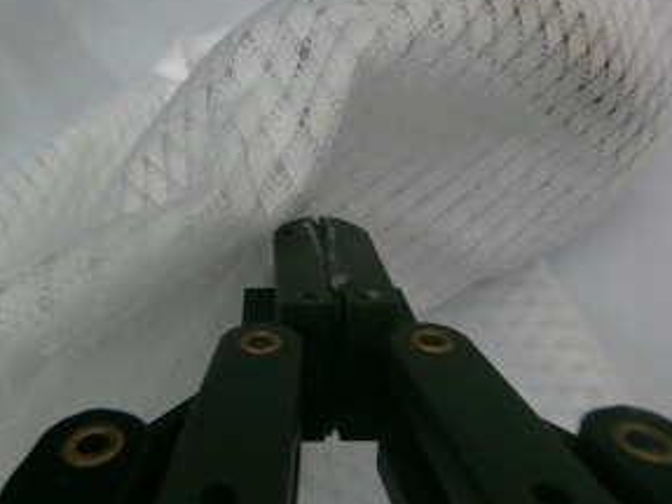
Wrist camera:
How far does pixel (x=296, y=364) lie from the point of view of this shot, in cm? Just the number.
6.8
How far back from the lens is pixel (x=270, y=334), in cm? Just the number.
7.4
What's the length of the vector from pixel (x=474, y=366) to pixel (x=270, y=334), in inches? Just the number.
1.1
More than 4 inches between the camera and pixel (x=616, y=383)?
yes
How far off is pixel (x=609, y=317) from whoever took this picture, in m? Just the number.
0.143
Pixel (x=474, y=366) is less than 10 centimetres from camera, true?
yes
